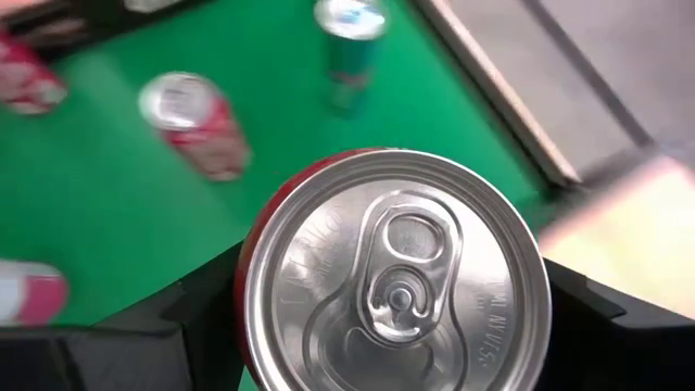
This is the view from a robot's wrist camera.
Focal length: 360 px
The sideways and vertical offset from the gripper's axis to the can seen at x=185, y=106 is 14.2 centimetres to the left and 2.0 centimetres up.
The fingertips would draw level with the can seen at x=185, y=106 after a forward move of 19.9 centimetres.
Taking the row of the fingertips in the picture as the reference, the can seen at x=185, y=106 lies above it.
